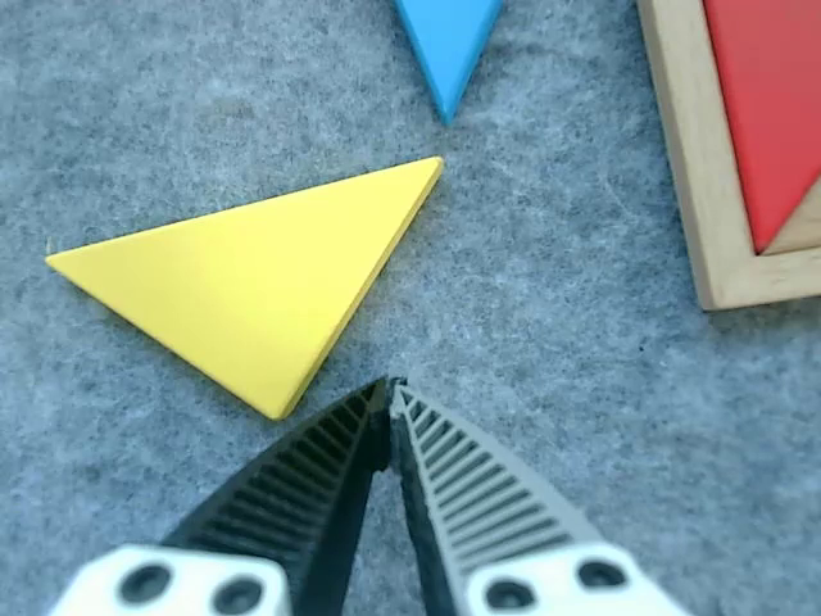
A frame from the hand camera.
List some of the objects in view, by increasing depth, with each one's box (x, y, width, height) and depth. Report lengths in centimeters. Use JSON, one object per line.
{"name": "red triangle block", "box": [704, 0, 117, 252], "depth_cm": 11.5}
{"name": "wooden puzzle tray", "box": [638, 0, 183, 309], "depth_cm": 11.5}
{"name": "blue triangle block", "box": [396, 0, 106, 124], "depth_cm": 12.3}
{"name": "yellow triangle block", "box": [46, 158, 397, 260], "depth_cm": 12.4}

